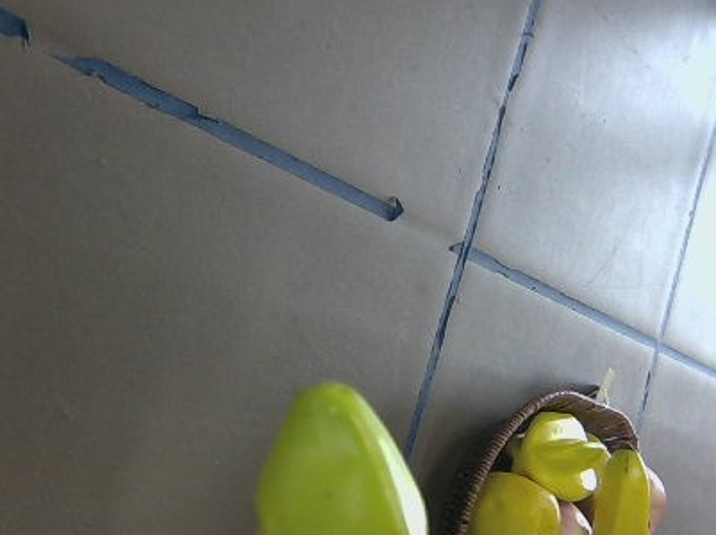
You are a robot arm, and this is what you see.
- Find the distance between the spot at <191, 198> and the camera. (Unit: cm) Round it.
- roughly 44 cm
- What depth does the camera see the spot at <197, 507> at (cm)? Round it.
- roughly 48 cm
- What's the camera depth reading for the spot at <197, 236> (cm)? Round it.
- roughly 44 cm
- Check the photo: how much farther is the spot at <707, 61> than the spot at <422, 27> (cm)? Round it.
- roughly 36 cm
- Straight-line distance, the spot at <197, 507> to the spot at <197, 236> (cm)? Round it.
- roughly 16 cm
